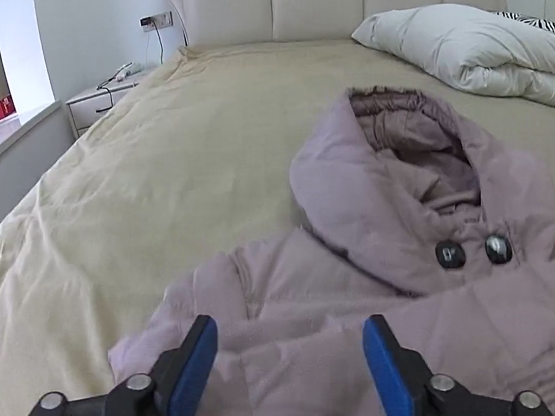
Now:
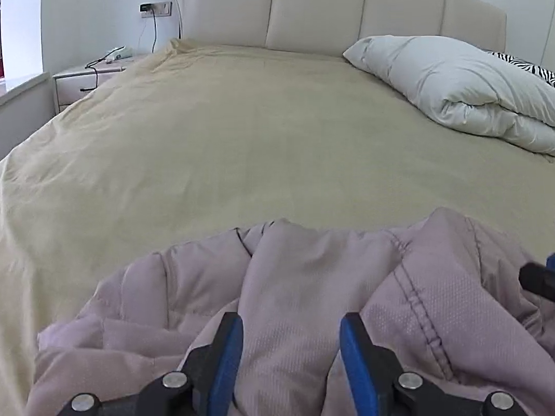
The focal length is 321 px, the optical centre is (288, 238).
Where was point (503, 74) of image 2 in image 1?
[513, 32]
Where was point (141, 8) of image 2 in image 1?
[141, 23]
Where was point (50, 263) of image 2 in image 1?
[107, 278]
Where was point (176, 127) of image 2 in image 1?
[207, 129]
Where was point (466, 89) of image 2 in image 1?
[481, 53]
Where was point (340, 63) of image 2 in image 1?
[350, 45]
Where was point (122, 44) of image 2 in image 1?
[130, 60]
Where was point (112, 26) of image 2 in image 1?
[116, 45]
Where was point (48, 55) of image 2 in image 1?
[56, 84]
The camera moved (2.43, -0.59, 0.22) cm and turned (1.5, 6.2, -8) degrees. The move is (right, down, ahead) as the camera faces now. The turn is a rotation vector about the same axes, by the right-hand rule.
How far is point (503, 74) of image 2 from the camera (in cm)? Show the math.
Same point in image 1: (513, 32)
Lens distortion: too large to triangulate
Depth ≈ 69.8 cm
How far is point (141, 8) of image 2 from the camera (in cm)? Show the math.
Same point in image 1: (141, 23)
Lens distortion: too large to triangulate
Depth ≈ 123.7 cm
